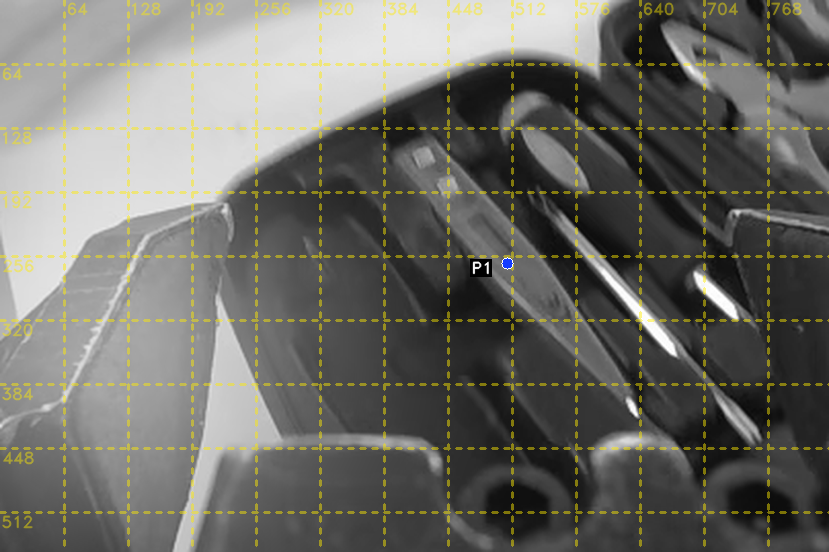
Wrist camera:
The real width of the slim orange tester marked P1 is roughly 0.018 m.
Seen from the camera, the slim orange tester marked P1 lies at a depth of 0.232 m.
